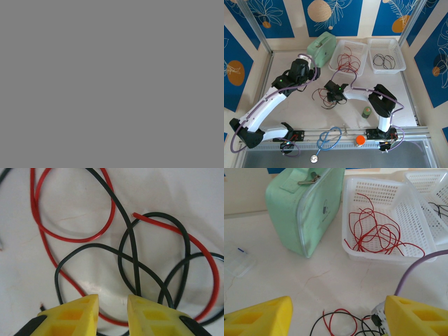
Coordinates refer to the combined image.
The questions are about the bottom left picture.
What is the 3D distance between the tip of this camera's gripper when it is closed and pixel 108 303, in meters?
0.027

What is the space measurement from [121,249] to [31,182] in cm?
9.8

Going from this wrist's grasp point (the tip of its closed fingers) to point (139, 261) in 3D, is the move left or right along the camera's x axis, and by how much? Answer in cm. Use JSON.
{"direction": "right", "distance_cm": 2.0}

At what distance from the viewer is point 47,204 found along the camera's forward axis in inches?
4.71

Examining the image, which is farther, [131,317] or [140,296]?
[140,296]

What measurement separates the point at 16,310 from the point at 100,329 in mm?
97

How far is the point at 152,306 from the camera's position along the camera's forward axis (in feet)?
0.241

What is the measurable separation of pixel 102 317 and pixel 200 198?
0.390 feet

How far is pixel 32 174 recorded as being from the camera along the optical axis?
0.118 meters

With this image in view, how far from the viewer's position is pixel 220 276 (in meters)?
0.093

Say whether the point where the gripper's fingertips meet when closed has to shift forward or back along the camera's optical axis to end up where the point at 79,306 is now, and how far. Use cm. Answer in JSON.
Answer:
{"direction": "back", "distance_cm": 2.1}

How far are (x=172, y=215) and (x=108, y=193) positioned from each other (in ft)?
0.159

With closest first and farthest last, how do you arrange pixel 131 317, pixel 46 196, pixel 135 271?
1. pixel 131 317
2. pixel 135 271
3. pixel 46 196

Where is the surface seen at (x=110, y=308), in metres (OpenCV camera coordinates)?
(0.000, 0.049, 0.118)

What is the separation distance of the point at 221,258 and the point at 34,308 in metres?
0.170

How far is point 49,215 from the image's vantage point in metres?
0.121

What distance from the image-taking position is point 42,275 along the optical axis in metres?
0.132

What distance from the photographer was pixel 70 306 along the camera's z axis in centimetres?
7.3

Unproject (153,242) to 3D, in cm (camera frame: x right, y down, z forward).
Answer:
(3.1, -0.7, 10.1)

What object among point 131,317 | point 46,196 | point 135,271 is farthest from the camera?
point 46,196

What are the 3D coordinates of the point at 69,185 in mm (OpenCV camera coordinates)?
(-34, -54, 112)

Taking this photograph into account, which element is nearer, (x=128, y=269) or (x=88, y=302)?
(x=88, y=302)

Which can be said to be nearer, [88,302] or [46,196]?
[88,302]

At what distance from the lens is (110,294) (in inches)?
4.60

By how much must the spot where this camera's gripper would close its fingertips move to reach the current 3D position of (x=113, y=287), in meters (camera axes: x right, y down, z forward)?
(0.001, -0.004, 0.021)

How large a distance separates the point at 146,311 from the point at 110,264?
0.050 meters

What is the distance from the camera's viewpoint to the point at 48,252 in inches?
4.91
